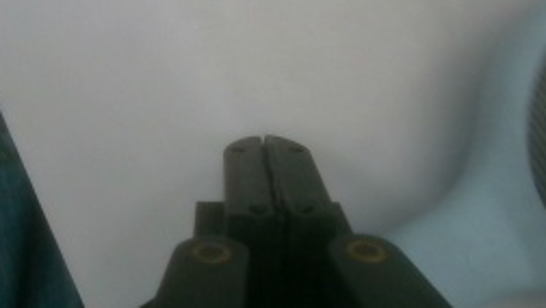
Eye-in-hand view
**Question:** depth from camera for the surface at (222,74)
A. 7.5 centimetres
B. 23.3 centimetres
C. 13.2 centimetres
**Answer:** C.

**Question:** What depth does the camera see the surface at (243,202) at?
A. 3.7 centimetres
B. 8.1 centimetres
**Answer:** B.

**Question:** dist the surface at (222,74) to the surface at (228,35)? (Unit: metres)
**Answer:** 0.011 metres

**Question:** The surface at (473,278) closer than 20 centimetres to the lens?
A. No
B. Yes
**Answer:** B.

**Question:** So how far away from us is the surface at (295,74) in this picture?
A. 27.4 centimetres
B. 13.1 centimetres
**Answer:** B.

